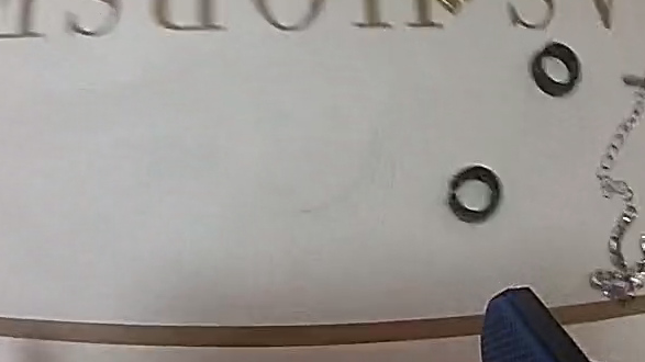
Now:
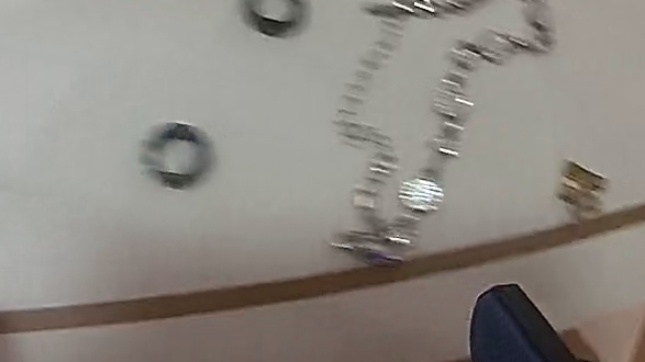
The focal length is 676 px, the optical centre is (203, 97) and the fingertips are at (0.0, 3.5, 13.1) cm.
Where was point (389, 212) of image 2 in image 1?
[632, 257]
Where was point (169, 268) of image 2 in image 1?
[459, 293]
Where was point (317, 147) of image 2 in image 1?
[582, 197]
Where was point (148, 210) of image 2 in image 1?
[447, 240]
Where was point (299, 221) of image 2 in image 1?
[566, 259]
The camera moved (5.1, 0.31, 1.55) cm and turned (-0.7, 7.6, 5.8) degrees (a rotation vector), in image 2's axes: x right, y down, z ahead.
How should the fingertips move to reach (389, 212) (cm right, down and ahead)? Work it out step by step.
Match in image 1: (632, 257)
Lens distortion: too large to triangulate
Depth ~ 14.1 cm
Right of the camera ~ 4.0 cm
Down from the camera ~ 2.5 cm
Offset = (right, down, depth) - fingertips = (4.0, 2.5, 14.1) - (0.0, 3.5, 13.1) = (4.0, -1.0, 1.0) cm
Is that point where the fingertips would close? maybe
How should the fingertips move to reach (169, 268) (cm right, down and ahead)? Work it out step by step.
Match in image 1: (459, 293)
Lens distortion: too large to triangulate
Depth ~ 13.8 cm
Right of the camera = (x - centre x) * depth / focal length = (169 - 203) * 13.8 / 676 = -0.7 cm
Down from the camera = (y - centre y) * depth / focal length = (268 - 97) * 13.8 / 676 = 3.5 cm
Offset = (right, down, depth) - fingertips = (-0.7, 3.5, 13.8) - (0.0, 3.5, 13.1) = (-0.7, 0.0, 0.7) cm
Is that point where the fingertips would close? maybe
